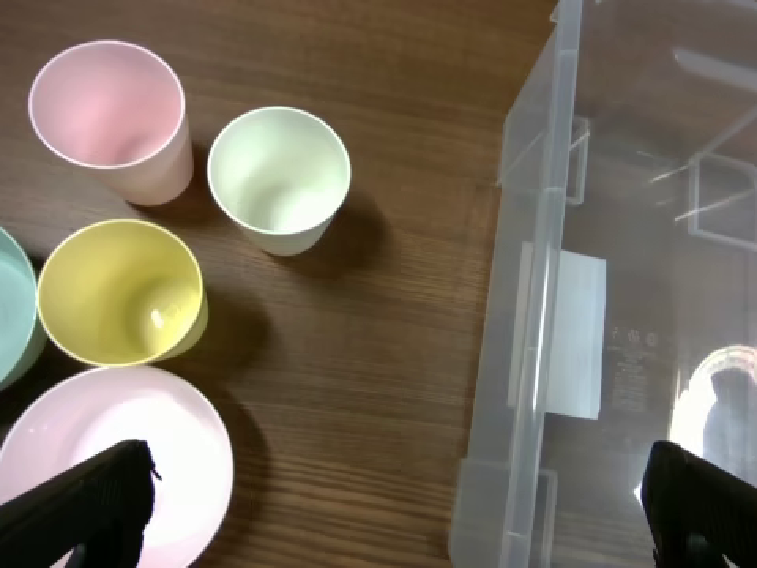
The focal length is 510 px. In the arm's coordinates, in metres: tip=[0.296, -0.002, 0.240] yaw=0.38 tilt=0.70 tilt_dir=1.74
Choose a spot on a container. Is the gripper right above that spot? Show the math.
Container: pixel (693, 322)
Going straight down, the gripper lands at: (331, 421)
Offset right in the picture ≈ 0.282 m
Offset up in the picture ≈ 0.077 m
Picture right, in the arm's axes = (cos(yaw), sin(yaw)) = (cos(0.38), sin(0.38)) = (0.929, 0.371)
Picture up, in the arm's axes = (-sin(yaw), cos(yaw)) = (-0.371, 0.929)
Move = offset right × picture right + offset up × picture up = 0.282 × (0.929, 0.371) + 0.077 × (-0.371, 0.929) = (0.233, 0.176) m
New position = tip + move = (0.296, -0.002) + (0.233, 0.176) = (0.529, 0.174) m
Length of the move = √(0.233² + 0.176²) = 0.292 m
Lined up (within 0.02 m)? 0.292 ≥ 0.02, so no
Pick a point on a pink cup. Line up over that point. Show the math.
Pink cup: pixel (108, 104)
Going straight down, the gripper lands at: (331, 421)
Offset right in the picture ≈ -0.149 m
Offset up in the picture ≈ 0.192 m
Picture right, in the arm's axes = (cos(yaw), sin(yaw)) = (cos(0.38), sin(0.38)) = (0.929, 0.371)
Picture up, in the arm's axes = (-sin(yaw), cos(yaw)) = (-0.371, 0.929)
Move = offset right × picture right + offset up × picture up = -0.149 × (0.929, 0.371) + 0.192 × (-0.371, 0.929) = (-0.210, 0.123) m
New position = tip + move = (0.296, -0.002) + (-0.210, 0.123) = (0.086, 0.121) m
Length of the move = √((-0.210)² + 0.123²) = 0.243 m
Lined up before moving (within 0.02 m)? 0.243 ≥ 0.02, so no
